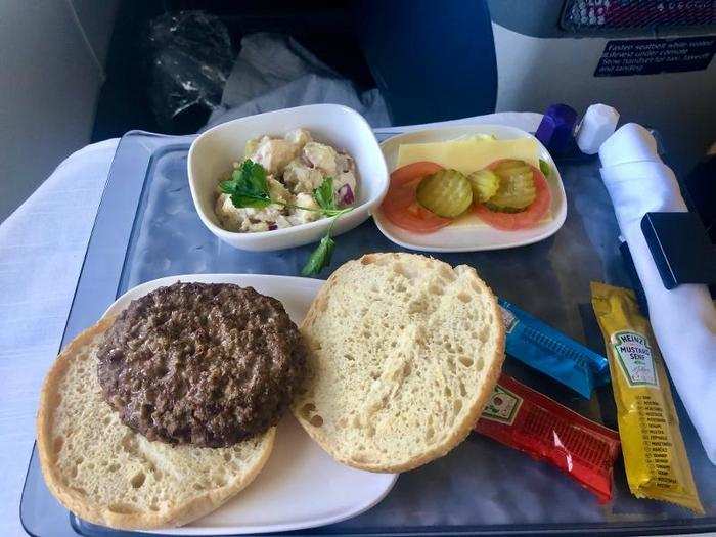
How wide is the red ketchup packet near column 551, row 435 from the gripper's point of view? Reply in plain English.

roughly 3.1 cm

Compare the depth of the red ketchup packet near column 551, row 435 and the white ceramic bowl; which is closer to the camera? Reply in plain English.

Closer: the red ketchup packet

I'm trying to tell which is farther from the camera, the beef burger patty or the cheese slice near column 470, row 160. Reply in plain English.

I think the cheese slice.

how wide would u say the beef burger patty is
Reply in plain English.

Something like 10.2 cm.

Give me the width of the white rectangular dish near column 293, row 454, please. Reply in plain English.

Around 13.1 cm across.

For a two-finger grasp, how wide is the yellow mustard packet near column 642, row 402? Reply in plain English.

I'd put it at 2.8 cm.

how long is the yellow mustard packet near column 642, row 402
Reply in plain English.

About 11.8 cm.

